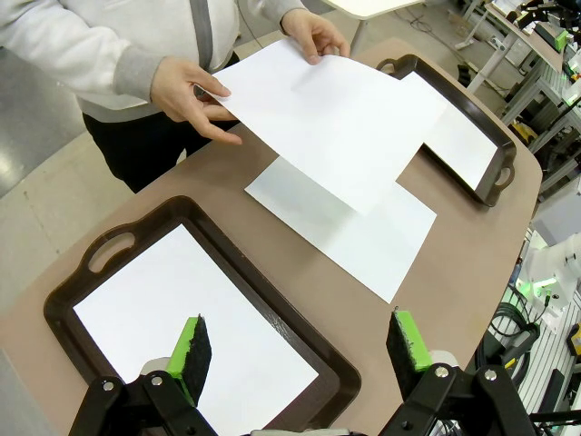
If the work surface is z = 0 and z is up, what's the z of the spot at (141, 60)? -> Its height is 19.1 centimeters.
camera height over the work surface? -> The camera is at 46.6 centimeters.
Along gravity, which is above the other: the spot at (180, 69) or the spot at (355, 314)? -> It's the spot at (180, 69).
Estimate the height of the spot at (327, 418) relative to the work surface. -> It's 1.9 centimeters up.
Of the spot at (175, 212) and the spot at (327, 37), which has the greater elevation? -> The spot at (327, 37) is higher.
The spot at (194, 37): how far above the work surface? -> Its height is 14.0 centimeters.
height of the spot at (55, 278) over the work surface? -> It's 0.0 centimeters up.
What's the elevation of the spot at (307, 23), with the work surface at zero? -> It's 21.0 centimeters up.
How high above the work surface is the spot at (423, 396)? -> It's 37.7 centimeters up.
